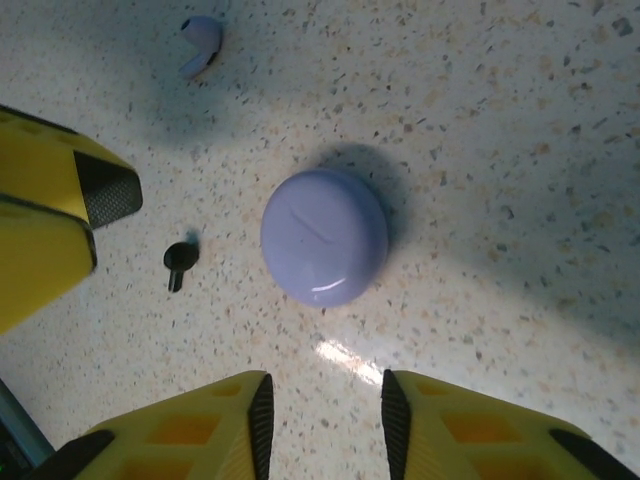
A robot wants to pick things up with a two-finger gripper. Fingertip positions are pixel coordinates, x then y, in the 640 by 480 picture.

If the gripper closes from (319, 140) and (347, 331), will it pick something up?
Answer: Yes

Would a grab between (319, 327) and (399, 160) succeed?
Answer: Yes

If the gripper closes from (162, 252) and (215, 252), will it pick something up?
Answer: Yes

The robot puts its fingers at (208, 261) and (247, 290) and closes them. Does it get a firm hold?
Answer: No

